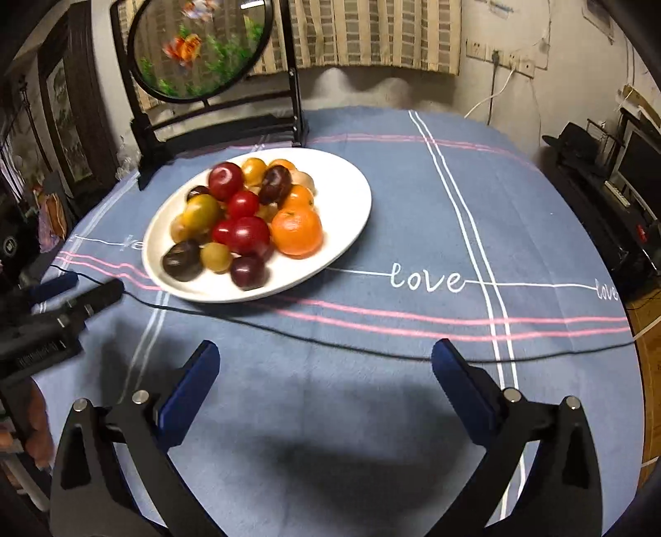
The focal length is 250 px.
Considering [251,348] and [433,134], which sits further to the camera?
[433,134]

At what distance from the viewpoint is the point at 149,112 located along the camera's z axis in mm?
910

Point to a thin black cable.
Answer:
(372, 352)

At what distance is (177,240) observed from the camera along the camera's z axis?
237 mm

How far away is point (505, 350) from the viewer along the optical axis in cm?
15.1

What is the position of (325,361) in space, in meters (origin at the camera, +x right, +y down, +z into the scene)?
(-0.001, 0.065, 0.173)

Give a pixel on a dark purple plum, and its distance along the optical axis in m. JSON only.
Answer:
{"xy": [275, 184], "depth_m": 0.224}

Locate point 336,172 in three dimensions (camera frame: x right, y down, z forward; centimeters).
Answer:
(1.2, -11.7, 29.0)

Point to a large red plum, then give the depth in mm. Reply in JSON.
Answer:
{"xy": [225, 179], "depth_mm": 226}

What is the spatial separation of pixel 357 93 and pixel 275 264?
3.154ft

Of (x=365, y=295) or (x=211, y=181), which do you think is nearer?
(x=365, y=295)

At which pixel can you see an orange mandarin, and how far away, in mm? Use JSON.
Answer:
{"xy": [296, 231], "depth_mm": 209}

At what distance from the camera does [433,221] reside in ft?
0.804

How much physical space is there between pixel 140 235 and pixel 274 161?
21.2 centimetres

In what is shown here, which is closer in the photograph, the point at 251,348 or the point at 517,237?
the point at 251,348

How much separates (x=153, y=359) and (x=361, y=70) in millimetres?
1084

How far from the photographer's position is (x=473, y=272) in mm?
200

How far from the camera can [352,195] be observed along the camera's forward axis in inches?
10.22

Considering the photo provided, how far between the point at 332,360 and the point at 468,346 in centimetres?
10.2

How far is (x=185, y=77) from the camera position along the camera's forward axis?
0.307 metres

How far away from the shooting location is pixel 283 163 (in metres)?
0.295
